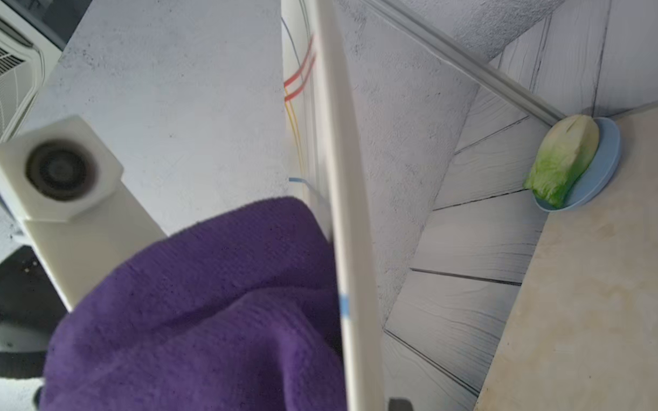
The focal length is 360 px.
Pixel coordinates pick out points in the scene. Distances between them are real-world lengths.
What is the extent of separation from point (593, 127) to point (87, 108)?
2.893ft

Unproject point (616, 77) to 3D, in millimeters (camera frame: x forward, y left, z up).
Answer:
(600, -516, 213)

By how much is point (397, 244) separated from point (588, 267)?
33.1 centimetres

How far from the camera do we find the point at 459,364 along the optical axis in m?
0.738

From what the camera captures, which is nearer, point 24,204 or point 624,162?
point 24,204

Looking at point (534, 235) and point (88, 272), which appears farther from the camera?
point (534, 235)

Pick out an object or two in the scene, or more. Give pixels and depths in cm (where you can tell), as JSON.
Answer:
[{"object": "cloth", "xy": [197, 337]}, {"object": "plate", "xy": [343, 197]}, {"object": "lettuce", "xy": [563, 159], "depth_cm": 64.7}]

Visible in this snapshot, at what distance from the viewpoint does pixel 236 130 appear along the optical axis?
2.177ft

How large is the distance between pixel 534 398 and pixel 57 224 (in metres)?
0.663

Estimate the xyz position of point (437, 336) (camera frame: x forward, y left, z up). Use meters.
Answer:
(0.731, -0.228, -0.253)

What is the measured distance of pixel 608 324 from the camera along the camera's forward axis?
1.621 ft

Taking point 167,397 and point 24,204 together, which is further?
point 24,204

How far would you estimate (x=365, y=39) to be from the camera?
2.314ft

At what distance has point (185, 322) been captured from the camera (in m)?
0.115

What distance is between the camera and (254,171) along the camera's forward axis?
2.194 ft

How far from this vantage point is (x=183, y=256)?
4.64 inches

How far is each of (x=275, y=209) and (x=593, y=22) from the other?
66.6 cm

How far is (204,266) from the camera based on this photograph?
0.117 meters
